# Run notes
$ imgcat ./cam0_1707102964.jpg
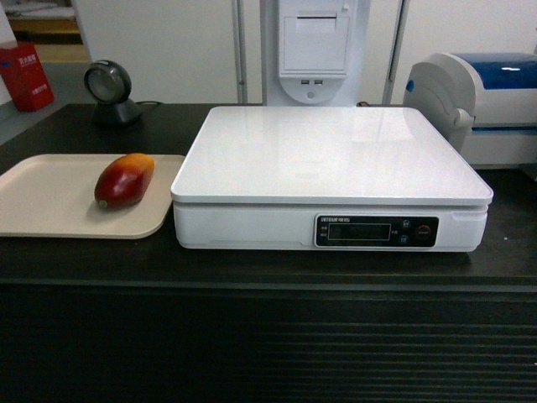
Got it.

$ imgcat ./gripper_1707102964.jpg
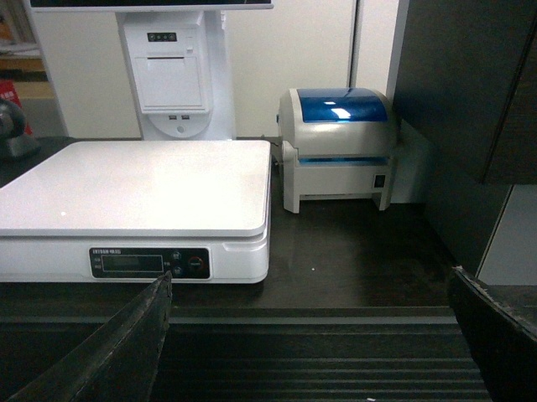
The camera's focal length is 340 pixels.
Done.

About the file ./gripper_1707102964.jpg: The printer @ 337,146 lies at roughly 49.4 centimeters from the camera.
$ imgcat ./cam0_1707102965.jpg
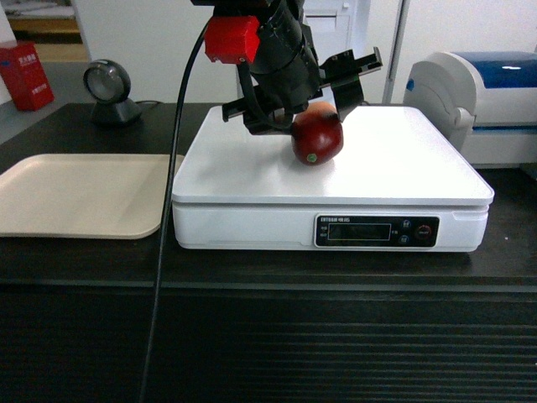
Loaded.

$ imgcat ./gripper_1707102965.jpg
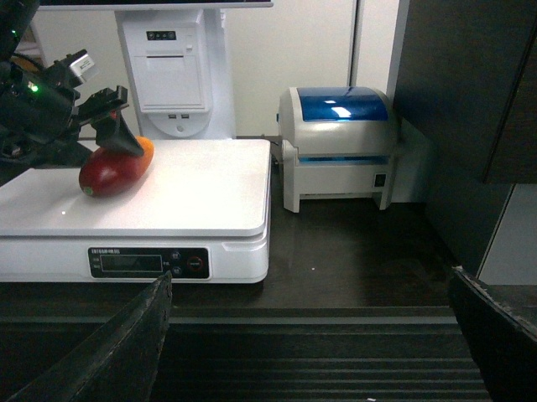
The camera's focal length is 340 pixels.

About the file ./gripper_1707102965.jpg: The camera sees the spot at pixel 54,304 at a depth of 38.4 centimeters.
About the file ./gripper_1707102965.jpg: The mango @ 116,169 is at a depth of 38.8 centimeters.
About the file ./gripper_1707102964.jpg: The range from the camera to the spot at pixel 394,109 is 51.4 centimeters.
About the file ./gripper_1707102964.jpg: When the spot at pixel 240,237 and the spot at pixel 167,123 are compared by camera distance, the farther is the spot at pixel 167,123.
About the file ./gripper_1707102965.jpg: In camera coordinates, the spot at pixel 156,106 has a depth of 60.7 centimeters.
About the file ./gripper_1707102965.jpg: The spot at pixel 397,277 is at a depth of 42.2 centimeters.
